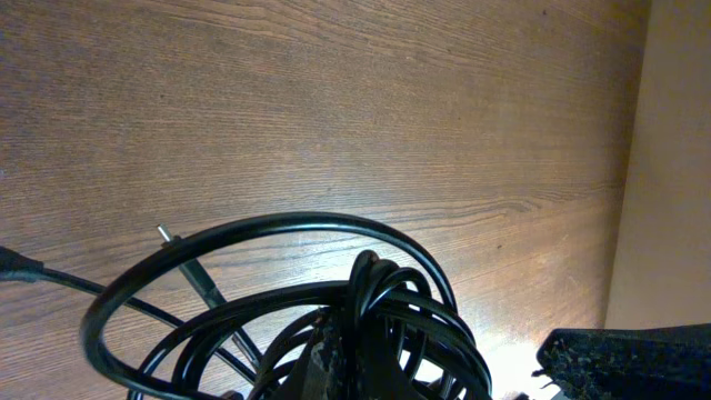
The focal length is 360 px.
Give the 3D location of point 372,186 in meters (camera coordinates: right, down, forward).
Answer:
(0.014, -0.013, 0.326)

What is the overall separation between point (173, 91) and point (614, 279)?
909mm

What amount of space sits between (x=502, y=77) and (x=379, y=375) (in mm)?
439

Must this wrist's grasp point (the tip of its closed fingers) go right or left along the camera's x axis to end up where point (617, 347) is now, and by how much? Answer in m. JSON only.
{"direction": "right", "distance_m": 0.097}

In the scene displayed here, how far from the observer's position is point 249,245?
262 millimetres

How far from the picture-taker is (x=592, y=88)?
0.59 m

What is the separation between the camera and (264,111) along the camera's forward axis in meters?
0.26

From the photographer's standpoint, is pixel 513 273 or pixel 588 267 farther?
pixel 588 267

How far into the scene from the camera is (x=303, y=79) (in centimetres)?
27.0

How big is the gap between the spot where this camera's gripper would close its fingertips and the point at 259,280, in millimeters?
192

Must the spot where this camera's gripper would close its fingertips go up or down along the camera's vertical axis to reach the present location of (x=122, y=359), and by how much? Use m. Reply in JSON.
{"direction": "down", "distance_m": 0.065}

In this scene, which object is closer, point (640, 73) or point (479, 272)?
point (479, 272)

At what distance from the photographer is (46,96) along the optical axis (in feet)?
0.60

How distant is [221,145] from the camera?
0.24 meters

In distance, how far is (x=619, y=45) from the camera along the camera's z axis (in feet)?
2.07

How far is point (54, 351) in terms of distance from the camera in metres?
0.20

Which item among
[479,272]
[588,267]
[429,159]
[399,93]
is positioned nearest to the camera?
[399,93]

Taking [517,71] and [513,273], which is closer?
[517,71]

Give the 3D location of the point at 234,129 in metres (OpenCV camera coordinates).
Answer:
(-0.083, -0.048, 0.245)

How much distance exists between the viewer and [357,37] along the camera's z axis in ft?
0.97

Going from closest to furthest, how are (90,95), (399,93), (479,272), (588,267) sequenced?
(90,95) < (399,93) < (479,272) < (588,267)

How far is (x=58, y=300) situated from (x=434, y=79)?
33.9 centimetres

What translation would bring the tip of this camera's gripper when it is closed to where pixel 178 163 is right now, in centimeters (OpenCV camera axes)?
(-11.1, -5.7, 13.0)

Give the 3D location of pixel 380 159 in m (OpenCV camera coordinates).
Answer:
(0.022, -0.037, 0.327)

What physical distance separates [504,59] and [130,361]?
0.46 meters

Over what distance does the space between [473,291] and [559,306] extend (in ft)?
0.91

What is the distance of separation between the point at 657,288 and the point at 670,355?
788mm
